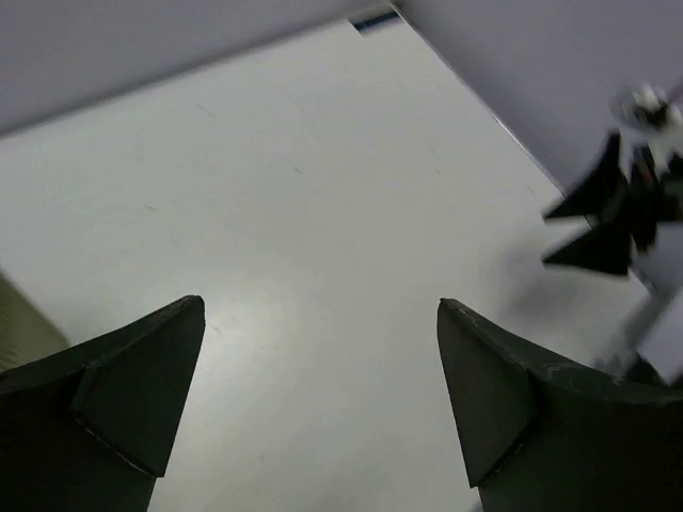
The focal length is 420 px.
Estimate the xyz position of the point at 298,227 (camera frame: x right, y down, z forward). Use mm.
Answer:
(-48, -44, 572)

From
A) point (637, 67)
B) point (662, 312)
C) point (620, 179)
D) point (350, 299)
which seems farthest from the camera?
point (662, 312)

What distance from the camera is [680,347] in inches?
25.37

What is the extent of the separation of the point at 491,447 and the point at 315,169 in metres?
0.553

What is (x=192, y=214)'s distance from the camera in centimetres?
54.0

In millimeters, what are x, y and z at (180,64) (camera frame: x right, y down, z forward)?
(-219, -281, 597)

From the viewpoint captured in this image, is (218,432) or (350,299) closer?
(218,432)

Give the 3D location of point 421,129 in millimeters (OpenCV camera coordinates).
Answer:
(147, -219, 701)

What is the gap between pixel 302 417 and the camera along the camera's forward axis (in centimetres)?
48.2

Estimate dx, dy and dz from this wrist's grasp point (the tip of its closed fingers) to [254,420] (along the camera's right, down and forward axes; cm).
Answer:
(-8.3, 16.3, 31.8)

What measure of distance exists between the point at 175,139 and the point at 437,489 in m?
0.560

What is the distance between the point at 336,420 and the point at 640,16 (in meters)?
0.683

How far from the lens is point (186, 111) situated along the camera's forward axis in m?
0.597

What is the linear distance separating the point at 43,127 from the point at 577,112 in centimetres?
80.6

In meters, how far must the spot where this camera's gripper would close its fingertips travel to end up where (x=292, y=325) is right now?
0.378

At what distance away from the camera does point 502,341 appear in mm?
99

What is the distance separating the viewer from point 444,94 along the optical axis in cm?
75.0

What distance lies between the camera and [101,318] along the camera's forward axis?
46.6 centimetres

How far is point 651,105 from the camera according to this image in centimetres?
36.1

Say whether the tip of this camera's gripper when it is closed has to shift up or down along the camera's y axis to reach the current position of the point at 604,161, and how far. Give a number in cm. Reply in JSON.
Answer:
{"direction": "up", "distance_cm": 12.4}

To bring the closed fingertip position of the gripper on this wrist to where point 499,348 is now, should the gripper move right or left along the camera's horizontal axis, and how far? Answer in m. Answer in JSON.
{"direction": "right", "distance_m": 0.043}

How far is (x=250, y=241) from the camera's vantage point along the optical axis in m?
0.547

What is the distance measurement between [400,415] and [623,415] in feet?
1.621

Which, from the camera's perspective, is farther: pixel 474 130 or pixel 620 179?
pixel 474 130

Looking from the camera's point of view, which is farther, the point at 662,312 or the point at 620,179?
the point at 662,312

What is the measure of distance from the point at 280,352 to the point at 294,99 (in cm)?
39.3

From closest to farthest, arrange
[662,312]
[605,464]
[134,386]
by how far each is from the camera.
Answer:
[605,464], [134,386], [662,312]
